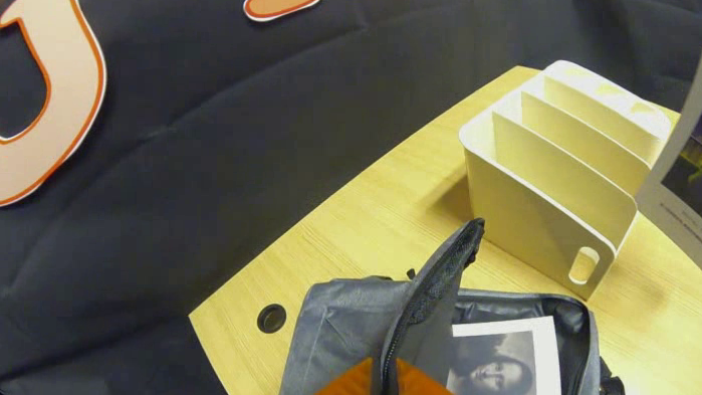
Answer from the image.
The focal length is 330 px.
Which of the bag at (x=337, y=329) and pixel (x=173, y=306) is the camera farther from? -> My answer is pixel (x=173, y=306).
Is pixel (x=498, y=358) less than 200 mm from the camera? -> no
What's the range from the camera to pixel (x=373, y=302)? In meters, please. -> Looks like 0.401 m.
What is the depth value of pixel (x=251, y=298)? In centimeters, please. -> 50.5 cm from the camera.
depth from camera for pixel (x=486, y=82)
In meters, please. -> That's 0.803 m.
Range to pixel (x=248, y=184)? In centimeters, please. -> Depth: 47.5 cm.
